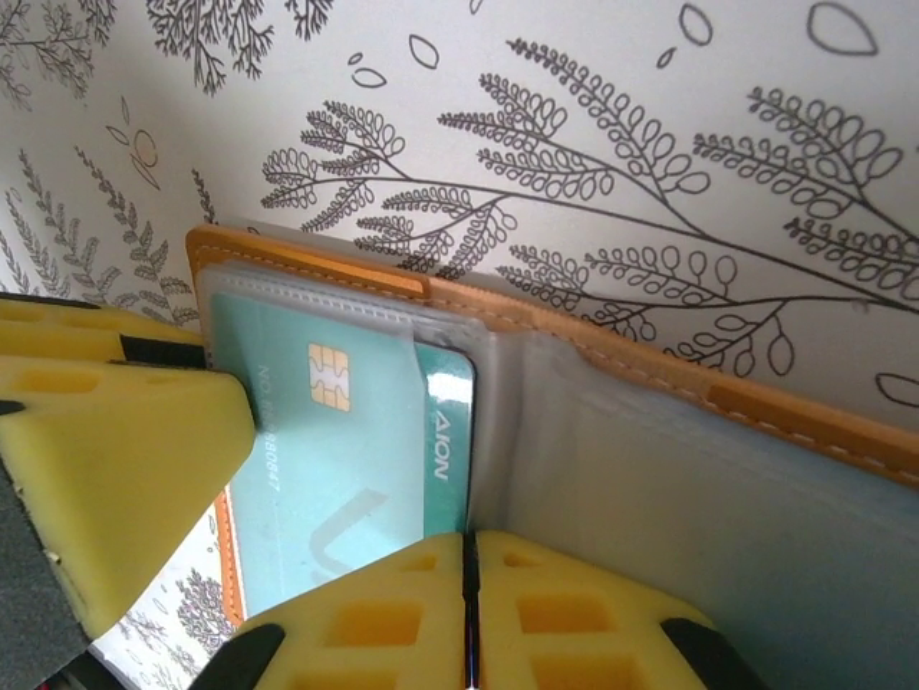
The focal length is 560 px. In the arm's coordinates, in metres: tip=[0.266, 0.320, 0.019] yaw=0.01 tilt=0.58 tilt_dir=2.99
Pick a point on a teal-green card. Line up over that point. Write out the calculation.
Teal-green card: at (355, 470)
Going straight down, the gripper lands at: (491, 535)
Gap right in the image ≈ -0.021 m
Gap up in the image ≈ 0.012 m
Image right, in the arm's axes = (cos(yaw), sin(yaw)) = (cos(0.01), sin(0.01)) = (1.000, 0.010)
Image up, in the arm's axes = (-sin(yaw), cos(yaw)) = (-0.010, 1.000)
Move = gap right · image right + gap up · image up = -0.021 · (1.000, 0.010) + 0.012 · (-0.010, 1.000) = (-0.021, 0.012) m
New position = tip + move = (0.266, 0.320) + (-0.021, 0.012) = (0.245, 0.332) m
Distance to move = √((-0.021)² + 0.012²) = 0.024 m
Lined up before moving (within 0.02 m)? 0.024 ≥ 0.02, so no
